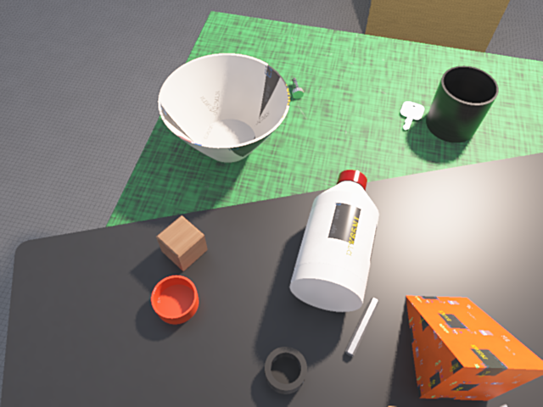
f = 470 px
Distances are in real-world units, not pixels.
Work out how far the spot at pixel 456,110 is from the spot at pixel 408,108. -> about 75 millimetres
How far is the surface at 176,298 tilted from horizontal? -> about 0°
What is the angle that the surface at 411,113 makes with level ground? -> about 1°
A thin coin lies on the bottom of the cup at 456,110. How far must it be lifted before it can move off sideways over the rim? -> about 60 millimetres
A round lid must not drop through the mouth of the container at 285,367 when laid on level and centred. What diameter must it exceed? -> about 26 millimetres
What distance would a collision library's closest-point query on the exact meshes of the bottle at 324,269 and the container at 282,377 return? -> about 48 millimetres
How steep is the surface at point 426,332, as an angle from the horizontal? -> about 90°
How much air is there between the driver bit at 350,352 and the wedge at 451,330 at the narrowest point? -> about 27 millimetres
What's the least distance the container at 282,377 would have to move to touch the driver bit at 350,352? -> about 38 millimetres
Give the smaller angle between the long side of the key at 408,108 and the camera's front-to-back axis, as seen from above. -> about 23°
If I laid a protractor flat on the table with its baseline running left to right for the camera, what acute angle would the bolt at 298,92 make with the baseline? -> about 81°
